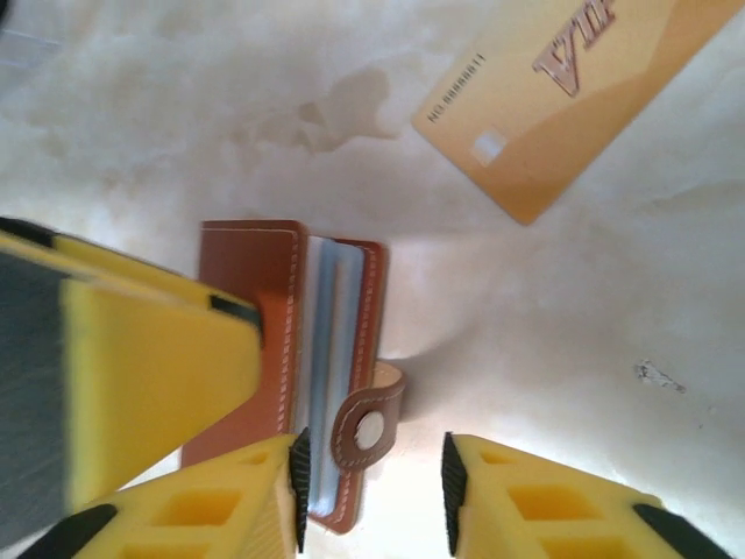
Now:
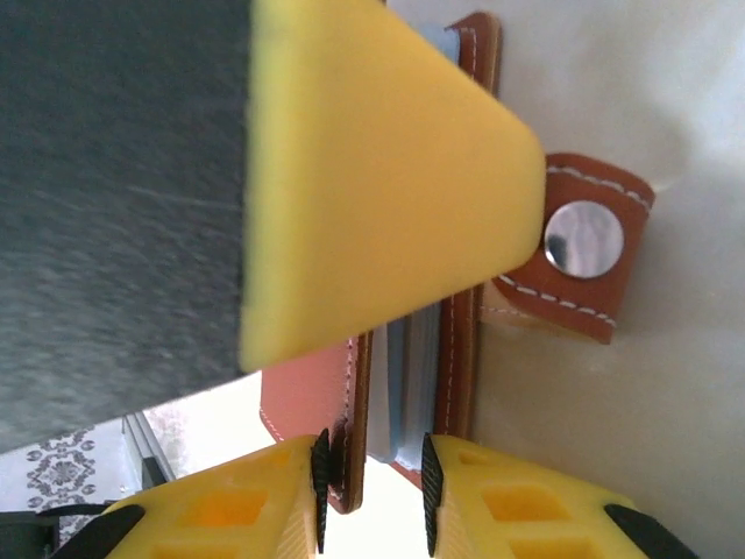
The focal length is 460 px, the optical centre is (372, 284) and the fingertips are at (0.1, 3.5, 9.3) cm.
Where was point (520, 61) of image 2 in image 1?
[399, 267]
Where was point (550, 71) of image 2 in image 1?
[415, 277]
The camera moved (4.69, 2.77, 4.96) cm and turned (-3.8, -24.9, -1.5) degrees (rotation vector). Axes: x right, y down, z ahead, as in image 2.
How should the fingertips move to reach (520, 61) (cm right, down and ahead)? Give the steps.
Same point in image 1: (399, 267)
Lens distortion: small
With the camera's turn undone = (399, 267) rotated by (3.8, 24.9, 1.5) degrees = (621, 235)
Parallax in y = 235 - 61 = 174 px
Pixels from centre = 235 - 284 = -49 px
Depth = (focal length * move down - pixels from centre * move ahead) / parallax = (460 * 2.77 - (-49) * 4.96) / 174 = (1274.2 - (-243.04)) / 174 = 1517.24 / 174 = 8.7 cm
Right of the camera = (x - centre x) * depth / focal length = (520 - 372) * 8.7 / 460 = 2.8 cm
Down from the camera = (y - centre y) * depth / focal length = (61 - 284) * 8.7 / 460 = -4.2 cm
Offset = (right, down, depth) - fingertips = (2.8, -4.2, 8.7) - (0.1, 3.5, 9.3) = (2.7, -7.7, -0.6) cm
Between the fingers? no
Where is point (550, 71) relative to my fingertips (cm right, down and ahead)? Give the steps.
Same point in image 1: (415, 277)
Lens distortion: small
With the camera's turn undone = (415, 277) rotated by (3.8, 24.9, 1.5) degrees = (641, 247)
Parallax in y = 247 - 71 = 176 px
Pixels from centre = 247 - 284 = -37 px
Depth = (focal length * move down - pixels from centre * move ahead) / parallax = (460 * 2.77 - (-37) * 4.96) / 176 = (1274.2 - (-183.52)) / 176 = 1457.72 / 176 = 8.3 cm
Right of the camera = (x - centre x) * depth / focal length = (550 - 372) * 8.3 / 460 = 3.2 cm
Down from the camera = (y - centre y) * depth / focal length = (71 - 284) * 8.3 / 460 = -3.8 cm
Offset = (right, down, depth) - fingertips = (3.2, -3.8, 8.3) - (0.1, 3.5, 9.3) = (3.1, -7.3, -1.0) cm
Between the fingers? no
